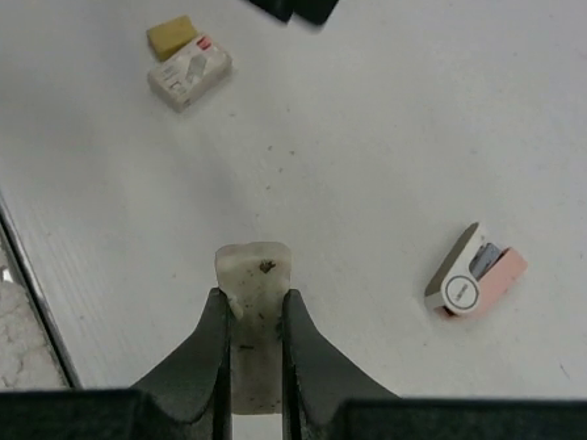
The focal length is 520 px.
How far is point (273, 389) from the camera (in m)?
0.142
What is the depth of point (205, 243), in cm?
33.6
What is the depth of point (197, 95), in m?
0.363
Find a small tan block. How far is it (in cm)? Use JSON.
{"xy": [168, 36], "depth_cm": 36.7}
